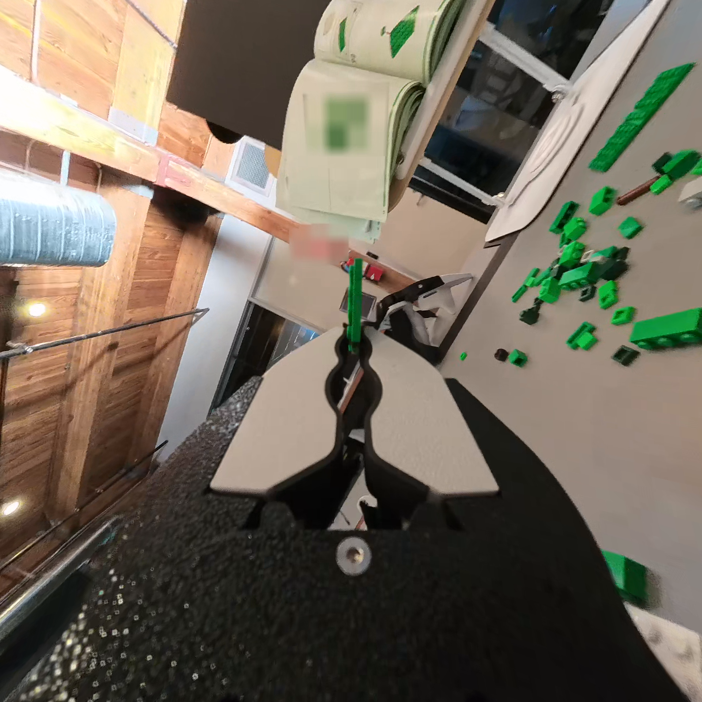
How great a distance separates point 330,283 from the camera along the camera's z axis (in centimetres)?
391.3

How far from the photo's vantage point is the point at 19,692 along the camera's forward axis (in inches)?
111.19

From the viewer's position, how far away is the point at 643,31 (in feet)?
0.90

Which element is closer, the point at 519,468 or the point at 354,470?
the point at 519,468

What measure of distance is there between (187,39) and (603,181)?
0.64m

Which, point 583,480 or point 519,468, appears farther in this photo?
point 583,480

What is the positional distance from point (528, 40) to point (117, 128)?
3.47 m

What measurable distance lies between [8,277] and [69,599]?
388.9cm

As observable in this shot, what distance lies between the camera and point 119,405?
416.4 centimetres

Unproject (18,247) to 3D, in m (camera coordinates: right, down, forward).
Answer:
(-1.698, -0.527, 1.504)

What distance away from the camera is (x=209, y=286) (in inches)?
160.21

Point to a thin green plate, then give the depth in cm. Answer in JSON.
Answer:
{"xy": [356, 300], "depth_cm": 11.2}

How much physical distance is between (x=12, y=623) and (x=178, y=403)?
260.9cm

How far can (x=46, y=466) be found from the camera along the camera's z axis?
11.250 ft

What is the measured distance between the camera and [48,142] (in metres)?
1.66

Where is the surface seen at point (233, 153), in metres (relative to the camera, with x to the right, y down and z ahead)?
(-1.414, -2.366, 3.532)

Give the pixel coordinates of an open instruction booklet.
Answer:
(342, 152)

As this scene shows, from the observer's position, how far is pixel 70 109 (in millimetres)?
1689

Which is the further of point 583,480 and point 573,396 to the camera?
point 573,396
